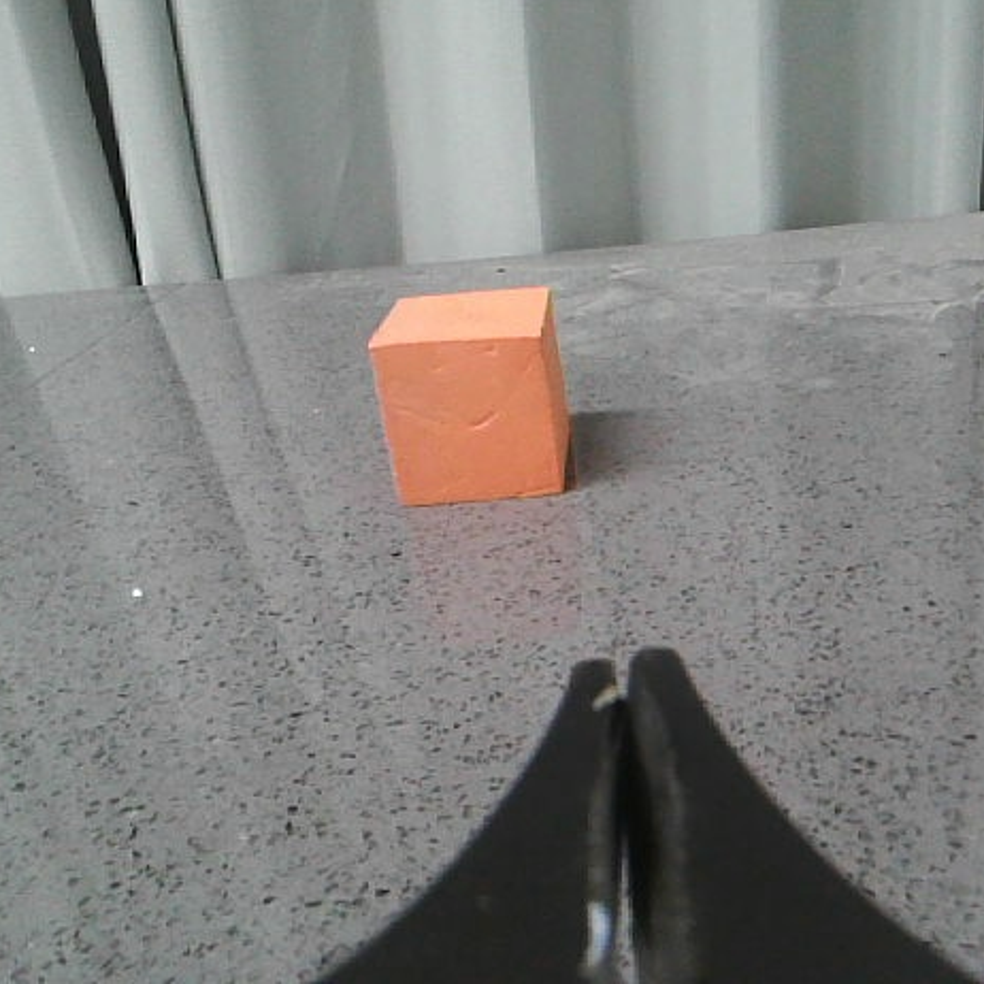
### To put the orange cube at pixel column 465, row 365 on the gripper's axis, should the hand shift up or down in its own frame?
Move the gripper down.

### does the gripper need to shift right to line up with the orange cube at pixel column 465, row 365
No

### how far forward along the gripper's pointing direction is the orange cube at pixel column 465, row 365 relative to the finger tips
Looks like 0.248 meters.

